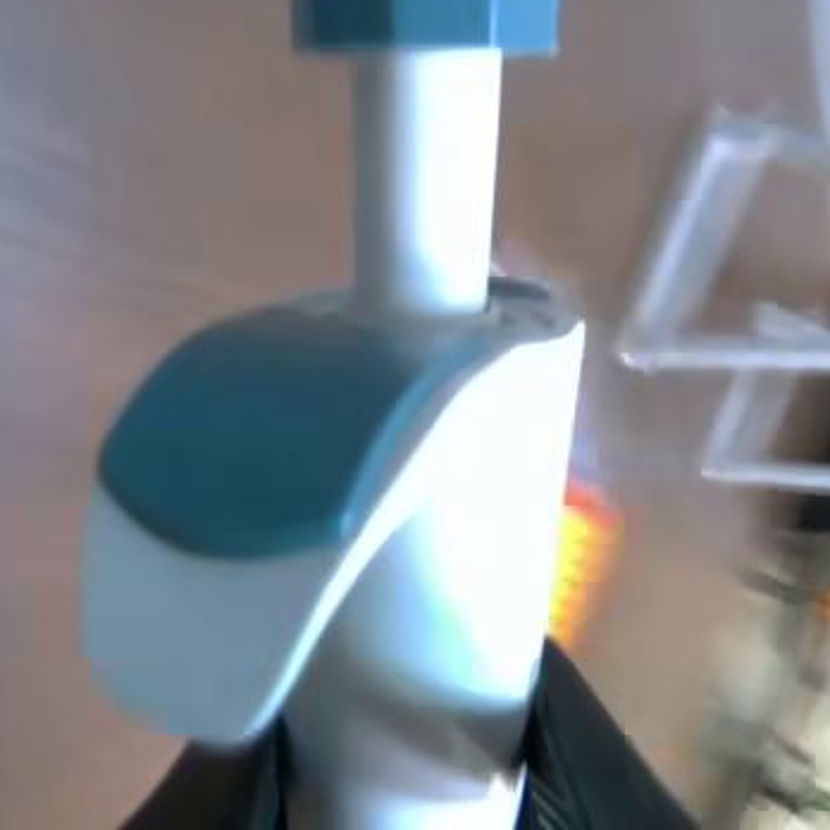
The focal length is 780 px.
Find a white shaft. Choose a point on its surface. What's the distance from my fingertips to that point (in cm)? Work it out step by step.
Where the fingertips would meet: pixel (381, 689), depth ~ 9.6 cm
White shaft: pixel (425, 91), depth ~ 5.9 cm
Ahead = object depth - fingertip depth = 5.9 - 9.6 = -3.7 cm
Right of the fingertips ~ 0.3 cm
Down from the fingertips ~ -5.9 cm
Distance = sqrt(ahead**2 + right**2 + down**2) = sqrt((-3.7)**2 + 0.3**2 + (-5.9)**2) = 7.0 cm
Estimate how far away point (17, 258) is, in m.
0.182
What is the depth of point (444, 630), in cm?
6.6
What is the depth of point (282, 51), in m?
0.223
